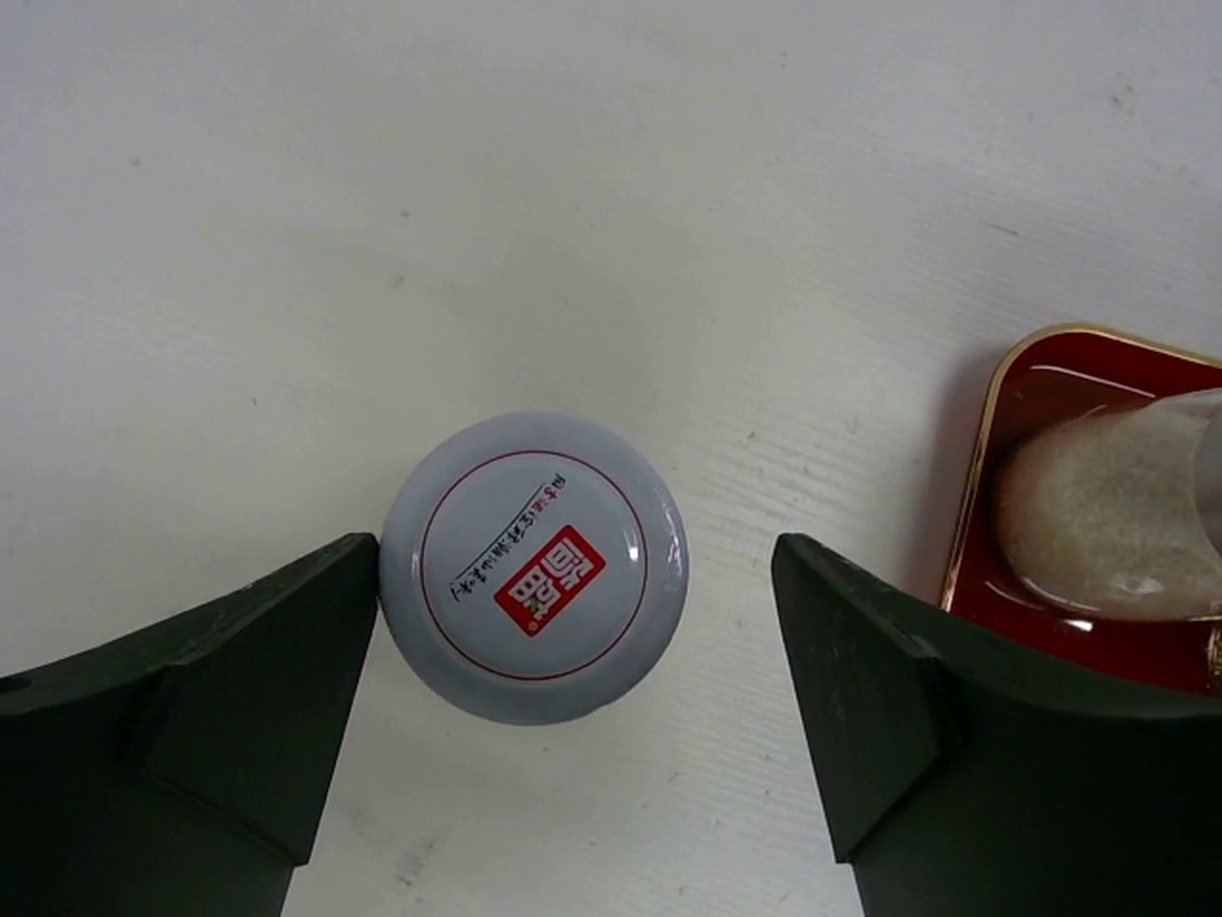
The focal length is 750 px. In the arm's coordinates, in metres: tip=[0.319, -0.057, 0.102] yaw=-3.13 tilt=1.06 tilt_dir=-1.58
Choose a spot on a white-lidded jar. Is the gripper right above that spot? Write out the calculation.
White-lidded jar: at (531, 562)
Spot straight below the gripper: (573, 551)
Error right in the picture ≈ -0.008 m
Error up in the picture ≈ -0.002 m
Picture right, in the arm's axes = (cos(yaw), sin(yaw)) = (cos(-3.13), sin(-3.13)) = (-1.000, -0.012)
Picture up, in the arm's axes = (-sin(yaw), cos(yaw)) = (0.012, -1.000)
Move = error right · picture right + error up · picture up = -0.008 · (-1.000, -0.012) + (-0.002) · (0.012, -1.000) = (0.008, 0.002) m
New position = tip + move = (0.319, -0.057) + (0.008, 0.002) = (0.327, -0.055) m
Distance to move = √(0.008² + 0.002²) = 0.008 m
Lined up (within 0.02 m)? 0.008 < 0.02, so yes
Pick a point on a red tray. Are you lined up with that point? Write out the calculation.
Red tray: at (1072, 371)
Spot straight below the gripper: (573, 551)
Error right in the picture ≈ 0.164 m
Error up in the picture ≈ 0.064 m
Picture right, in the arm's axes = (cos(yaw), sin(yaw)) = (cos(-3.13), sin(-3.13)) = (-1.000, -0.012)
Picture up, in the arm's axes = (-sin(yaw), cos(yaw)) = (0.012, -1.000)
Move = error right · picture right + error up · picture up = 0.164 · (-1.000, -0.012) + 0.064 · (0.012, -1.000) = (-0.163, -0.066) m
New position = tip + move = (0.319, -0.057) + (-0.163, -0.066) = (0.156, -0.123) m
Distance to move = √((-0.163)² + (-0.066)²) = 0.176 m
Lined up (within 0.02 m)? 0.176 ≥ 0.02, so no
